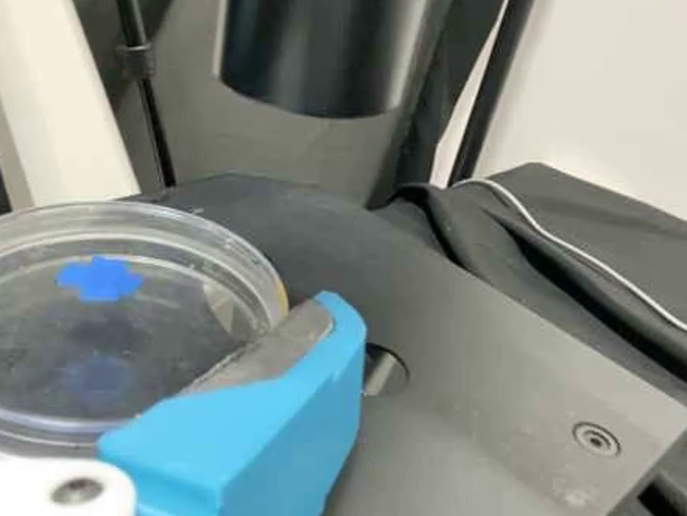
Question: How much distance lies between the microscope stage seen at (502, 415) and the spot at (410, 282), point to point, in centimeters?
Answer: 6.3 centimeters

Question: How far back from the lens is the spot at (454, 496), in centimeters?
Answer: 16.8 centimeters

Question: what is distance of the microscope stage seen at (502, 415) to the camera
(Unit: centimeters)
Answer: 19.5 centimeters

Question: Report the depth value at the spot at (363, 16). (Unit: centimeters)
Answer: 14.3 centimeters

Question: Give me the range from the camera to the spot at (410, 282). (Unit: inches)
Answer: 9.6 inches

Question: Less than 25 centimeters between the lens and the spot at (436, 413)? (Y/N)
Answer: Y

